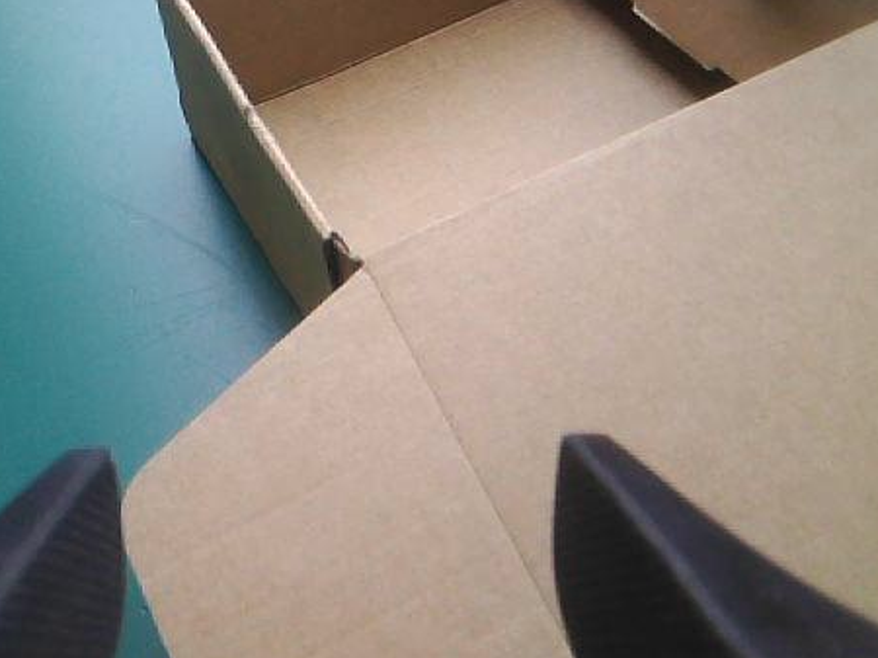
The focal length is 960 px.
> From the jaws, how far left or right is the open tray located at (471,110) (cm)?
Right by 7 centimeters.
